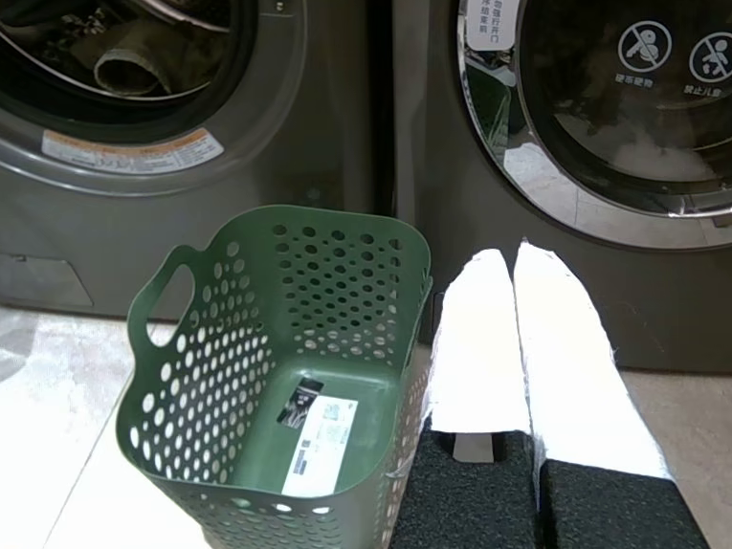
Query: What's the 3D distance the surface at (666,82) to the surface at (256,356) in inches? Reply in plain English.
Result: That's roughly 26.0 inches.
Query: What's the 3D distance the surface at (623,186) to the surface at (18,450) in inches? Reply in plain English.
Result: That's roughly 36.0 inches.
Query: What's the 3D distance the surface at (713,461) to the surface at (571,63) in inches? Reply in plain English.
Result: That's roughly 25.4 inches.
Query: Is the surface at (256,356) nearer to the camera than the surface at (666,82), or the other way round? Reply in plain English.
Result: The surface at (666,82), it seems.
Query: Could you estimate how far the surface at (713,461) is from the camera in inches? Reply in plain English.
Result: Its depth is about 34.3 inches.
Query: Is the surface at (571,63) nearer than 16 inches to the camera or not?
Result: Nope
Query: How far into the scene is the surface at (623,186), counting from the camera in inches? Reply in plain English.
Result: 28.7 inches.
